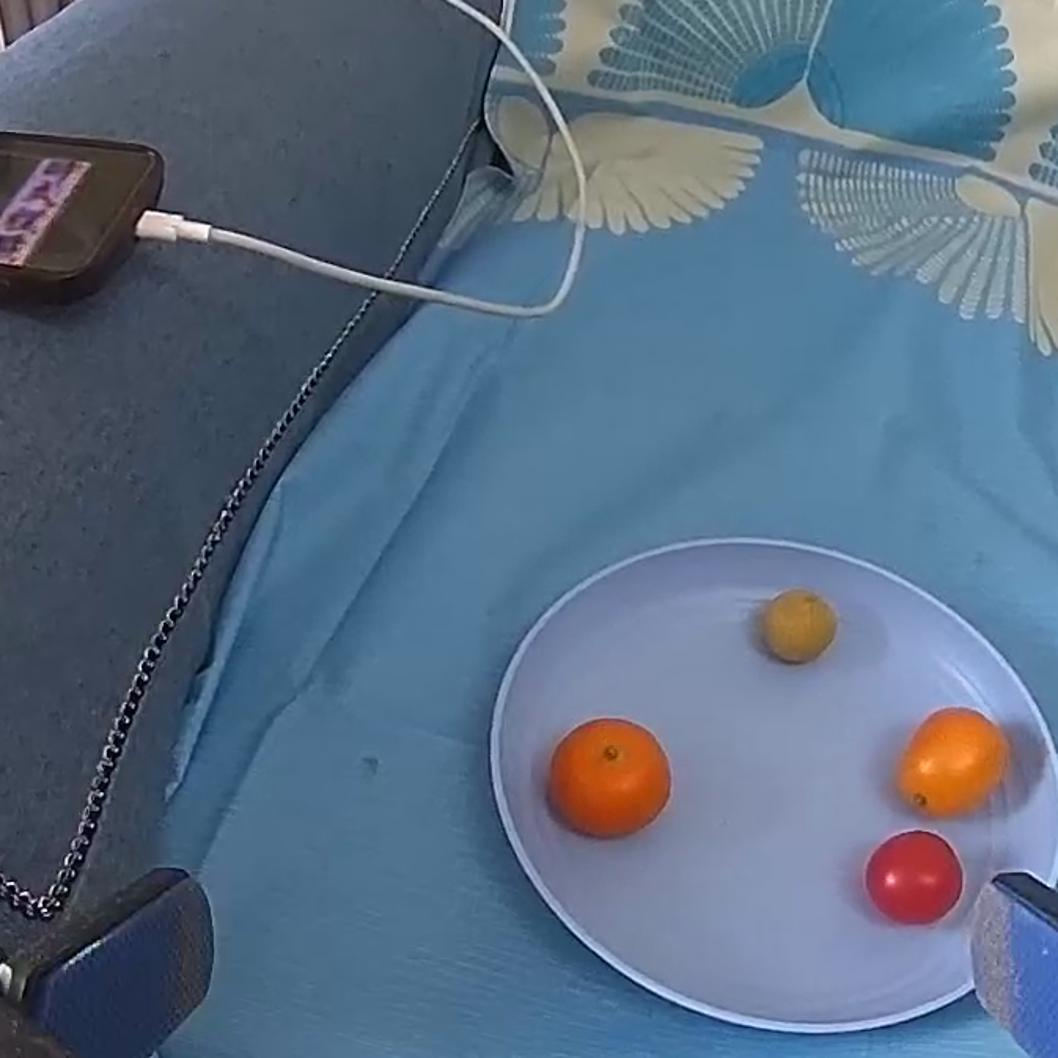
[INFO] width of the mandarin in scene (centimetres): 3.8
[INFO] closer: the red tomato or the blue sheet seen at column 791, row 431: red tomato
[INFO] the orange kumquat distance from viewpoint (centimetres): 37.3
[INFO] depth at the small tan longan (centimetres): 41.5
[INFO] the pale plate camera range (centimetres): 33.6
